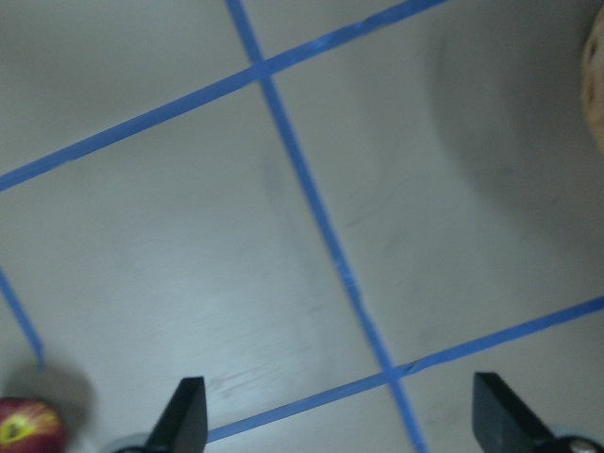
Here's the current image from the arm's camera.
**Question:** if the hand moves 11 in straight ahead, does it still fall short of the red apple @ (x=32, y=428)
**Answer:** nope

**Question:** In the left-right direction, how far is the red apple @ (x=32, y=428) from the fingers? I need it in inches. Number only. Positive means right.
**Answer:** -8.5

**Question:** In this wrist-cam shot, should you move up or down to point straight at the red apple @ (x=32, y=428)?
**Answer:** down

